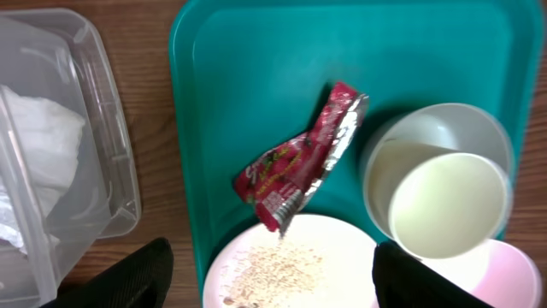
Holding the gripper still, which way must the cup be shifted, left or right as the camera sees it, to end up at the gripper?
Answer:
left
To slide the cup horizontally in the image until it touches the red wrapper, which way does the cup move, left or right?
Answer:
left
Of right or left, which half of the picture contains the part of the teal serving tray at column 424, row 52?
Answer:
right
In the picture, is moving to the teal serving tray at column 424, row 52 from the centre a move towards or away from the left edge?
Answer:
away from
